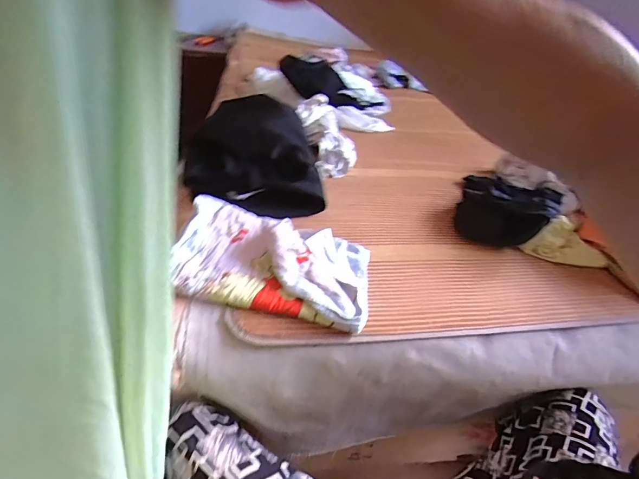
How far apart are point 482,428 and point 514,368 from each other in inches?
10.16

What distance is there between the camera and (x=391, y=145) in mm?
1049

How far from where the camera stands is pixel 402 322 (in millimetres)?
554

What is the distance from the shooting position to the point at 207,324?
19.66 inches

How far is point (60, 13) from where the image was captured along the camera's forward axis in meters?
0.15

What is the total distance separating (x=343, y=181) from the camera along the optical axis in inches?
33.70

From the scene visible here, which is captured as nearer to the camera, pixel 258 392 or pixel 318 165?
pixel 258 392

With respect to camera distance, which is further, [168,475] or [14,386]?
[168,475]

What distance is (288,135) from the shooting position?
2.471ft

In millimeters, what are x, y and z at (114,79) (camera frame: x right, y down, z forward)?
(-96, -75, 174)

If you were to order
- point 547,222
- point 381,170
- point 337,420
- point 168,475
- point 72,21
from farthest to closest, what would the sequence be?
point 381,170 > point 547,222 > point 337,420 > point 168,475 > point 72,21

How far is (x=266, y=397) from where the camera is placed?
492mm

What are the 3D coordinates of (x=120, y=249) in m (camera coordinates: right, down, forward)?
(-0.112, 0.006, 0.209)

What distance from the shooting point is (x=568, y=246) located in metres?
0.71

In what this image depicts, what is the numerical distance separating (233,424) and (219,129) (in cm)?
52.1

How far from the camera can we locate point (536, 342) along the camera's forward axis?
1.848 ft

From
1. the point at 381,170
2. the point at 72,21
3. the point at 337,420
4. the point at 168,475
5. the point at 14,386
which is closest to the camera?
the point at 72,21

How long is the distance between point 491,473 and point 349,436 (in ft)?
0.66

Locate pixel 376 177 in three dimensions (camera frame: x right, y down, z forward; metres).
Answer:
(0.140, -0.150, 0.906)

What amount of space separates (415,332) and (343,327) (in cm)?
11.1

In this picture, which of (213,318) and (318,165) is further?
(318,165)

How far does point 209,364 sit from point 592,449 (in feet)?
1.67

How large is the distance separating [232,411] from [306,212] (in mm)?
382
